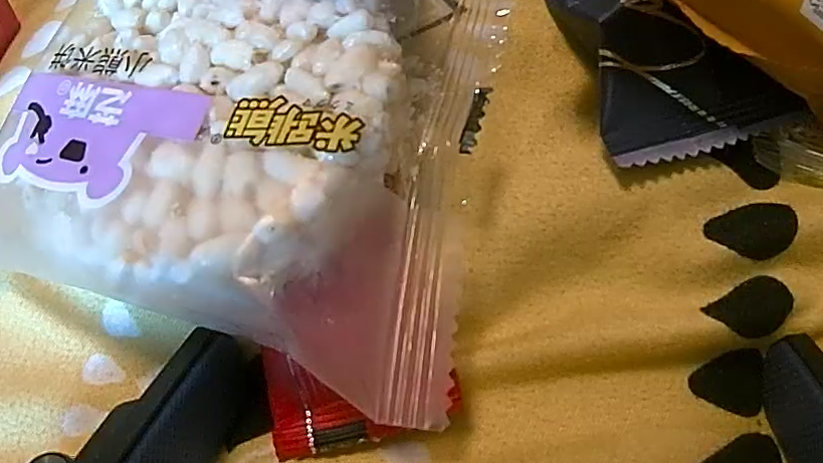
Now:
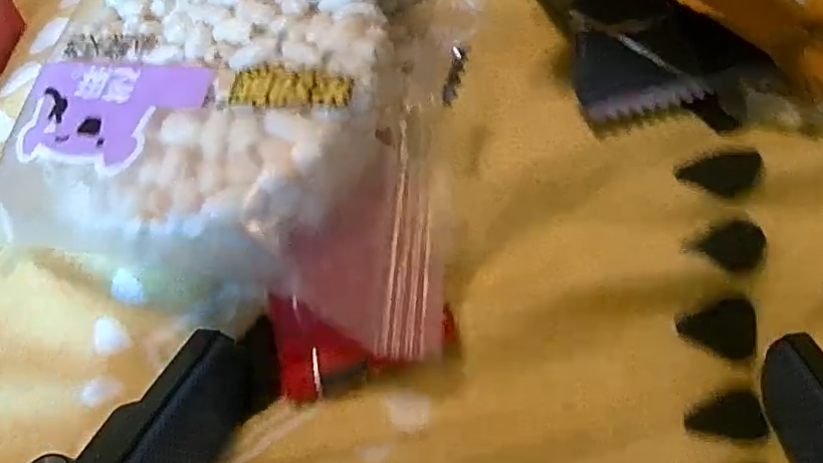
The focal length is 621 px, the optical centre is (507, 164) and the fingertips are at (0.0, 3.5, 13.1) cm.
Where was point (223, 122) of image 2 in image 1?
[218, 157]
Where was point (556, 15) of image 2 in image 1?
[581, 50]
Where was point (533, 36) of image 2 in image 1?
[556, 72]
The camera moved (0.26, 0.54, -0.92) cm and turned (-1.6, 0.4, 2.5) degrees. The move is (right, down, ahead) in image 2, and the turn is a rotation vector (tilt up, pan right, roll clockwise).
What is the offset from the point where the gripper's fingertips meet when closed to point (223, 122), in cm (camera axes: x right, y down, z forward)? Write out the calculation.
In image 1: (218, 157)
Lens distortion: too large to triangulate
Estimated depth ≈ 9.8 cm
Right of the camera ≈ -4.9 cm
Down from the camera ≈ -0.7 cm
From the fingertips = (right, down, depth) − fingertips = (-4.9, -0.7, 9.8) − (0.0, 3.5, 13.1) = (-4.9, -4.2, -3.3) cm
If I closed now, would that point be between the fingertips? no
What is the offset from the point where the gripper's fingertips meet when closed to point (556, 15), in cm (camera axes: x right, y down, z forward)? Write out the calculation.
In image 1: (581, 50)
Lens distortion: small
Without the rotation = (581, 50) rotated by (1.6, -0.4, -2.5) degrees = (572, 29)
Disparity in x = 572 − 556 = 16 px
Pixels from centre = 572 − 507 = 65 px
Depth = (focal length × move right − pixels from centre × move ahead) ÷ disparity = (621 × 0.26 − 65 × (-0.92)) ÷ 16 = (161.46 − (-59.8)) ÷ 16 = 221.26 ÷ 16 = 13.8 cm
Right of the camera = (x − centre x) × depth ÷ focal length = (556 − 507) × 13.8 ÷ 621 = 1.1 cm
Down from the camera = (y − centre y) × depth ÷ focal length = (15 − 164) × 13.8 ÷ 621 = -3.3 cm
From the fingertips = (right, down, depth) − fingertips = (1.1, -3.3, 13.8) − (0.0, 3.5, 13.1) = (1.1, -6.8, 0.7) cm
If I closed now, would that point be between the fingertips? no
